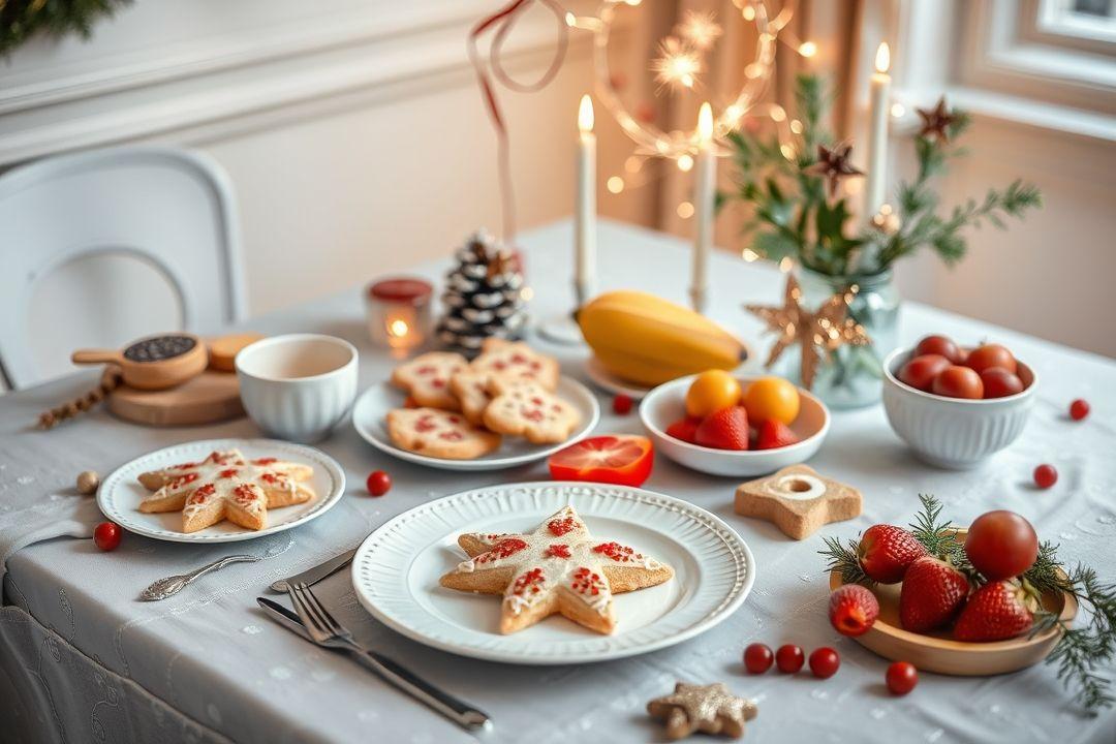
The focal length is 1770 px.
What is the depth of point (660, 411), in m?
1.437
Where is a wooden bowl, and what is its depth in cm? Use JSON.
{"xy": [950, 648], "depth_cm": 111.3}
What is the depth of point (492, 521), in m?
1.283
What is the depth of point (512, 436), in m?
1.418
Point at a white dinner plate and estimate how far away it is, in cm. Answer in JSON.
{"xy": [554, 640], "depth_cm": 113.9}
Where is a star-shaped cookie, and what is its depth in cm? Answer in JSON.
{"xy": [553, 574], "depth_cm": 117.1}
